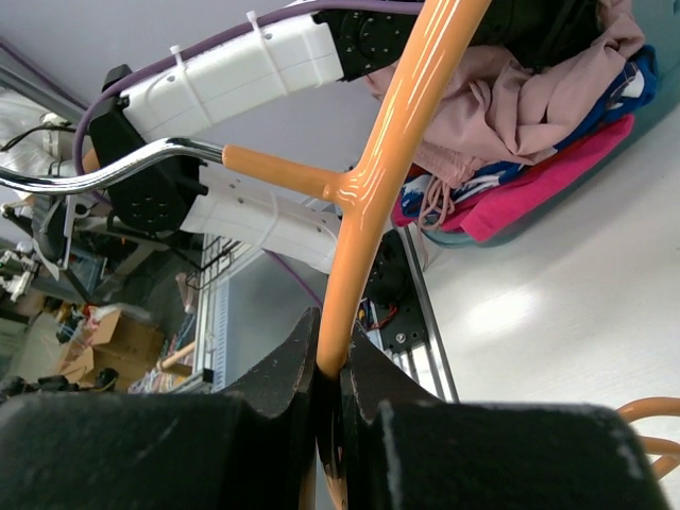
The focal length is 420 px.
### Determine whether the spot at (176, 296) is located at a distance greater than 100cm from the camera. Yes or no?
Yes

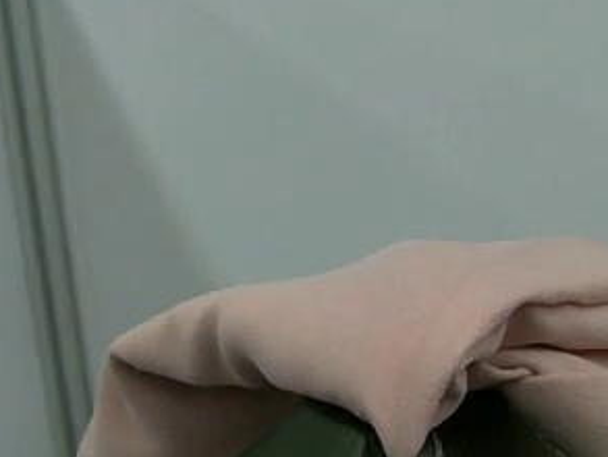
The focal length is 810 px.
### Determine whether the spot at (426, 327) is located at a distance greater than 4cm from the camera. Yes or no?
Yes

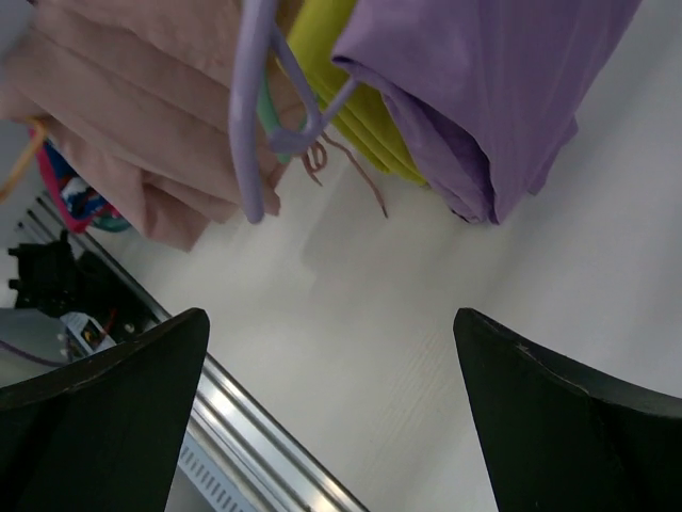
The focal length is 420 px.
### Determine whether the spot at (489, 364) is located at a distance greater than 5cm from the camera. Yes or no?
Yes

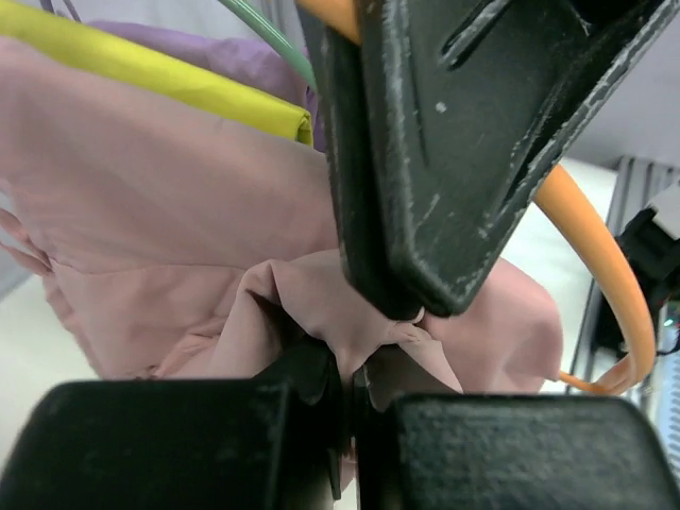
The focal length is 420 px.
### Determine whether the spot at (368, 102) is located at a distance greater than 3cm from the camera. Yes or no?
Yes

